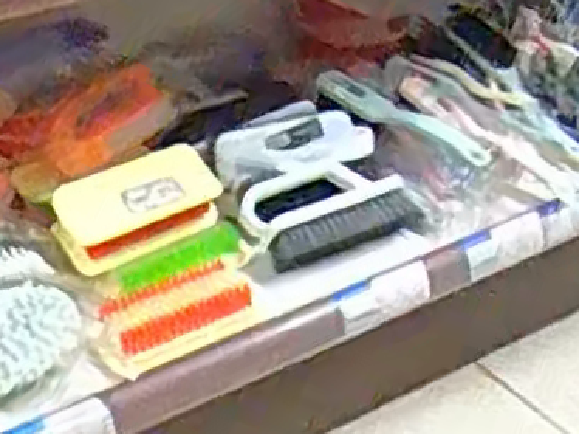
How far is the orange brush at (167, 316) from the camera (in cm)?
85.1
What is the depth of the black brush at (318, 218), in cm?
93.7
